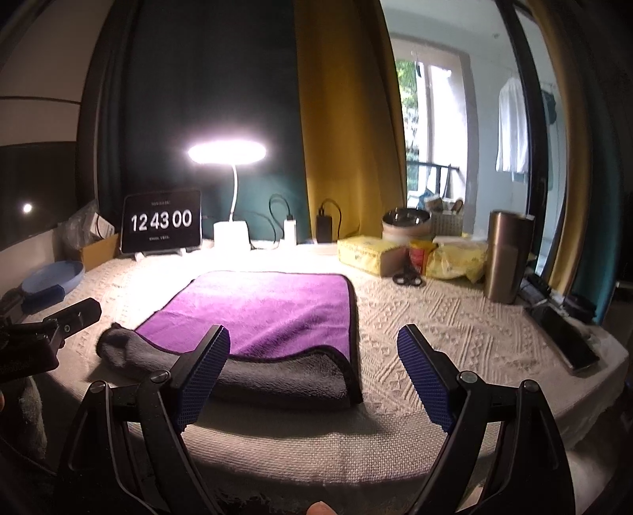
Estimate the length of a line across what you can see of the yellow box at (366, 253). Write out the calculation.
Actual size ≈ 15.0 cm
Opposite edges: (337, 245), (403, 264)
Size in the image = √((403 - 337)² + (264 - 245)²) = 69 px
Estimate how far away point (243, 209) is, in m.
0.641
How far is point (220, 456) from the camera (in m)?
0.128
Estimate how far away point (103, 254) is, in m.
0.487
